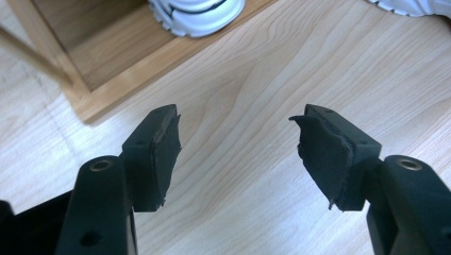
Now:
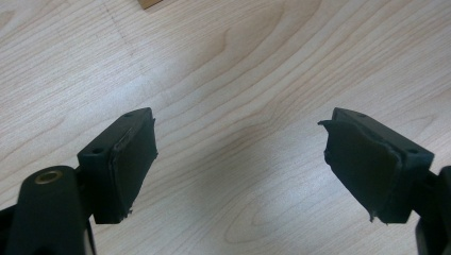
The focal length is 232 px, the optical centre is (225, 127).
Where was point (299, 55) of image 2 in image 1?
[220, 149]
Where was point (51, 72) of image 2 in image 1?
[10, 190]
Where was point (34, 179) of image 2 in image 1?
on the gripper
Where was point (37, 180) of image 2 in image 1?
on the gripper
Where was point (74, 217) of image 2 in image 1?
on the gripper
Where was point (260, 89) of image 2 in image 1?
[188, 184]
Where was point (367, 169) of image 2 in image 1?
on the gripper
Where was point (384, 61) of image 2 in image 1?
[293, 145]
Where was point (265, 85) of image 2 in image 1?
[192, 180]
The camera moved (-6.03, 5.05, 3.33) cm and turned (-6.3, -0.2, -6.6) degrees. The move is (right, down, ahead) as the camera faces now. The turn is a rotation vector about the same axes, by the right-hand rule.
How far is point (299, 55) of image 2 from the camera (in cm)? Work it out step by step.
In image 1: (220, 149)
Lens distortion: small
With the camera's turn undone = (220, 149) rotated by (6.3, 0.2, 6.6) degrees = (220, 123)
Disparity in x = 220 − 299 = -79 px
Pixels from centre = 220 − 225 = -5 px
Depth = (focal length × move right − pixels from centre × move ahead) ÷ disparity = (232 × (-6.03) − (-5) × 3.33) ÷ (-79) = (-1398.96 − (-16.65)) ÷ (-79) = -1382.31 ÷ (-79) = 17.5 cm
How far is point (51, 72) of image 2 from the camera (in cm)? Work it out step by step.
In image 1: (10, 190)
Lens distortion: small
With the camera's turn undone = (10, 190) rotated by (6.3, 0.2, 6.6) degrees = (11, 139)
Disparity in y = 139 − 72 = 67 px
Pixels from centre = 139 − 127 = 12 px
Depth = (focal length × move down − pixels from centre × move ahead) ÷ disparity = (232 × 5.05 − 12 × 3.33) ÷ 67 = (1171.6 − 39.96) ÷ 67 = 1131.64 ÷ 67 = 16.9 cm
